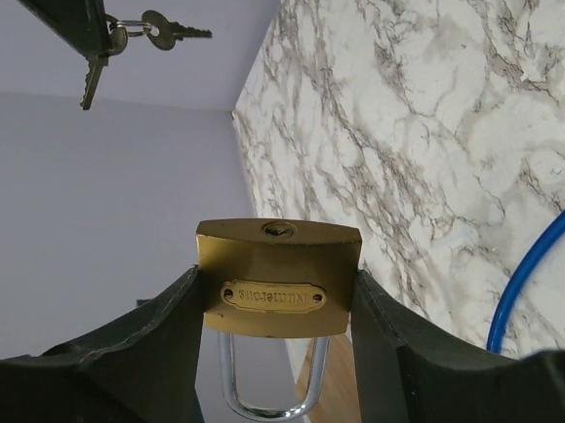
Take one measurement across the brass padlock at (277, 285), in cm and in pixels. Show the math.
Real size ≈ 4.4 cm
Edges: (276, 336), (280, 220)
Size in pixels = sqrt((280 - 276)^2 + (336 - 220)^2) = 116 px
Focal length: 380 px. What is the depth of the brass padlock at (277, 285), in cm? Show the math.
Distance = focal length * real size / size in pixels = 380 * 4.4 / 116 = 14.4 cm
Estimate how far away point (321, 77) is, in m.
0.65
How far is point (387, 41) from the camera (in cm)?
50.4
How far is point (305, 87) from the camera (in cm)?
69.4
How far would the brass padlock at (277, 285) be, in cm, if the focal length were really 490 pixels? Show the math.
Distance = focal length * real size / size in pixels = 490 * 4.4 / 116 = 18.6 cm
